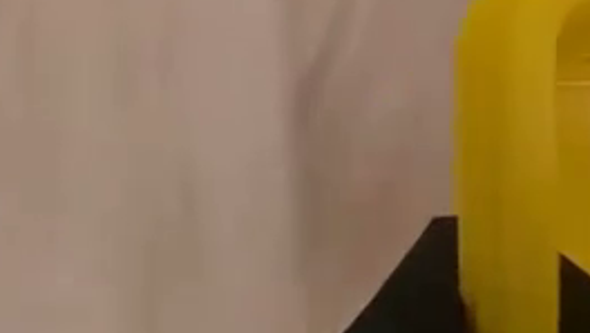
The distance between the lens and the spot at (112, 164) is 18.8 centimeters.
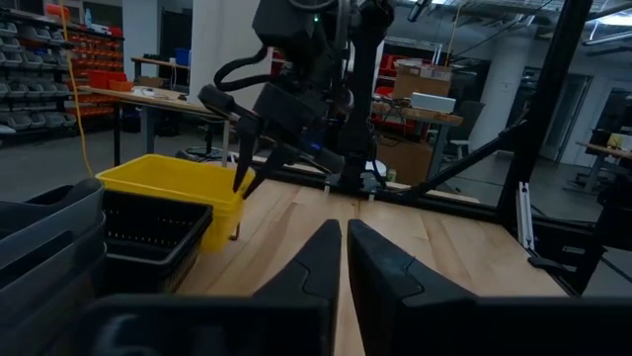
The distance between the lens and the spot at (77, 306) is 18.7 centimeters.
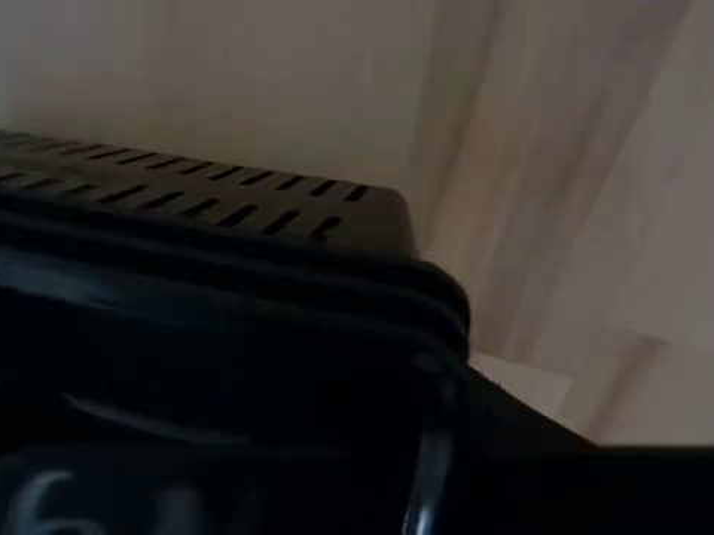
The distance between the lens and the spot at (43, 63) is 15.6 centimeters.
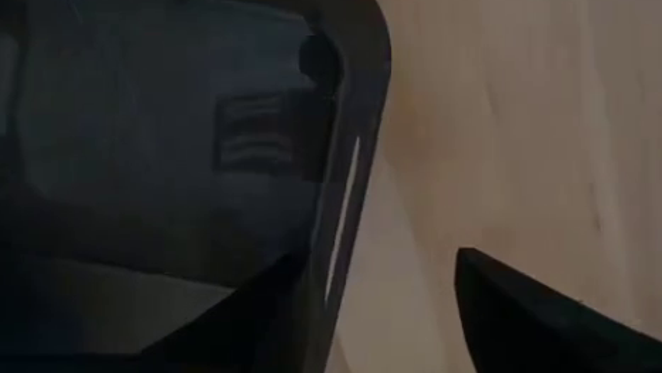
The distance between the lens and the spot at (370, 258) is 20.8 centimeters.
